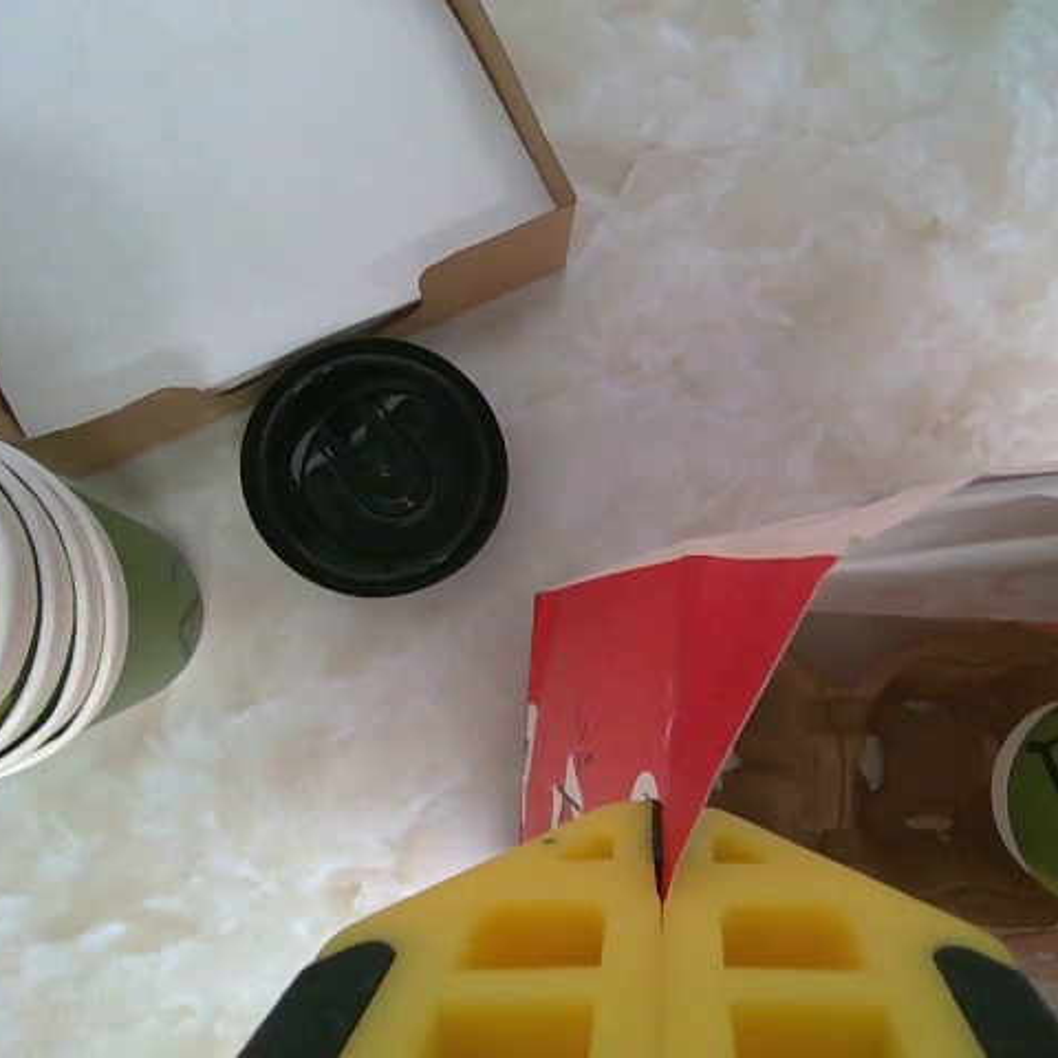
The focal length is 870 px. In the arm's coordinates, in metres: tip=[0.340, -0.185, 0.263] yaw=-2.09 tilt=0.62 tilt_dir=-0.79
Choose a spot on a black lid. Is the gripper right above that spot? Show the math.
Black lid: pixel (375, 472)
Spot straight below the gripper: (539, 714)
Gap right in the image ≈ -0.063 m
Gap up in the image ≈ 0.088 m
Image right, in the arm's axes = (cos(yaw), sin(yaw)) = (cos(-2.09), sin(-2.09)) = (-0.496, -0.868)
Image up, in the arm's axes = (-sin(yaw), cos(yaw)) = (0.868, -0.496)
Move = gap right * image right + gap up * image up = -0.063 * (-0.496, -0.868) + 0.088 * (0.868, -0.496) = (0.108, 0.011) m
Target = tip + move = (0.340, -0.185) + (0.108, 0.011) = (0.448, -0.174) m
Distance to move = sqrt(0.108^2 + 0.011^2) = 0.109 m
Lined up (within 0.02 m)? 0.109 >= 0.02, so no
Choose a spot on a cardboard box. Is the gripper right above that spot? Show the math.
Cardboard box: pixel (523, 254)
Spot straight below the gripper: (539, 714)
Gap right in the image ≈ -0.013 m
Gap up in the image ≈ 0.169 m
Image right, in the arm's axes = (cos(yaw), sin(yaw)) = (cos(-2.09), sin(-2.09)) = (-0.496, -0.868)
Image up, in the arm's axes = (-sin(yaw), cos(yaw)) = (0.868, -0.496)
Move = gap right * image right + gap up * image up = -0.013 * (-0.496, -0.868) + 0.169 * (0.868, -0.496) = (0.153, -0.073) m
Target = tip + move = (0.340, -0.185) + (0.153, -0.073) = (0.493, -0.258) m
Distance to move = sqrt(0.153^2 + (-0.073)^2) = 0.170 m
Lined up (within 0.02 m)? 0.170 >= 0.02, so no
